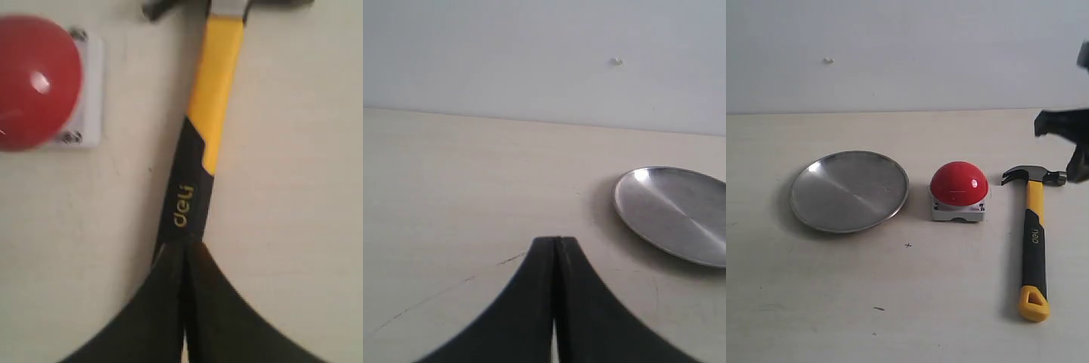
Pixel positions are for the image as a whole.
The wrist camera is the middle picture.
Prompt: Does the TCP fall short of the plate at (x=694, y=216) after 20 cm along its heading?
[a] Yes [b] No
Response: a

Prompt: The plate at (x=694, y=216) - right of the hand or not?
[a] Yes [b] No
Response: a

